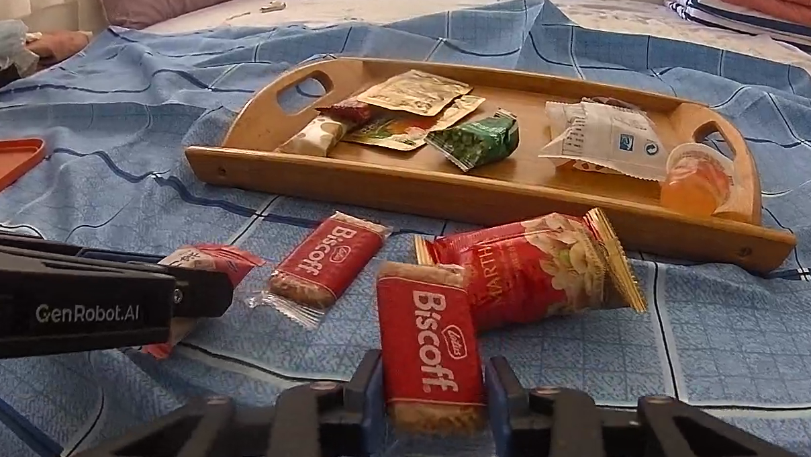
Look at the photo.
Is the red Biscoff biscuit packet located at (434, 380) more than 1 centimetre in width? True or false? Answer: True.
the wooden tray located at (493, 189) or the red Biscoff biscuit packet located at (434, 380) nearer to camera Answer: The red Biscoff biscuit packet.
